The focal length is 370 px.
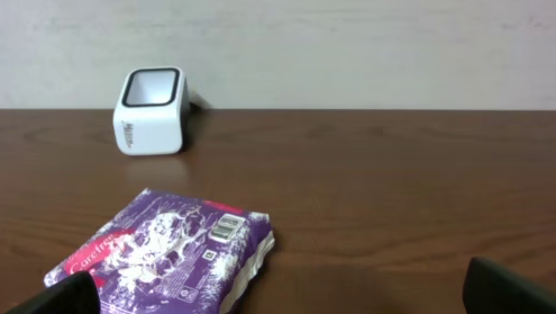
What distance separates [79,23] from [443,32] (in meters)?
0.546

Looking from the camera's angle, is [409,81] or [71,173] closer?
[71,173]

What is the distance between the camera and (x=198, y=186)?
1.390 feet

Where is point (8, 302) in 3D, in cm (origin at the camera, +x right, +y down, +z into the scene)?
(-21.9, 11.8, 28.7)

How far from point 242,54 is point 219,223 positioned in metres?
0.356

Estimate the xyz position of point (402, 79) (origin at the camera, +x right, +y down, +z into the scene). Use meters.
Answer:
(0.193, -0.120, 0.569)

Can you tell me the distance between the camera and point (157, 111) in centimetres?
45.7

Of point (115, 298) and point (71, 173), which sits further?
point (71, 173)

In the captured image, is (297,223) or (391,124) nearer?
(297,223)

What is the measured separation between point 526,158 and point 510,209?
12.4 centimetres

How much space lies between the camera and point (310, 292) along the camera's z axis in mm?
292

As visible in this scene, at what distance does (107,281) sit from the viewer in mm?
231

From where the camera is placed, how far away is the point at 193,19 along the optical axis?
1.783ft

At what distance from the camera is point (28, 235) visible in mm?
356

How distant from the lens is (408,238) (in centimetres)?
34.2

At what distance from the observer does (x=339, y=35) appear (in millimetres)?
541

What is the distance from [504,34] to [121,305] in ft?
1.914

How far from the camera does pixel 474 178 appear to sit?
1.383ft

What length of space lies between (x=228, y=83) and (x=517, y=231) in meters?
0.436

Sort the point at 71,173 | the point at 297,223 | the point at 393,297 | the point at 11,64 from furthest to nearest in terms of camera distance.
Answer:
the point at 11,64 > the point at 71,173 > the point at 297,223 > the point at 393,297

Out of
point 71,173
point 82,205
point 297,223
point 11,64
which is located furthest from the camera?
point 11,64

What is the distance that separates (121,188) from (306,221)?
22.2 cm

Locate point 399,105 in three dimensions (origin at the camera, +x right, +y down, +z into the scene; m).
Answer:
(0.195, -0.083, 0.591)
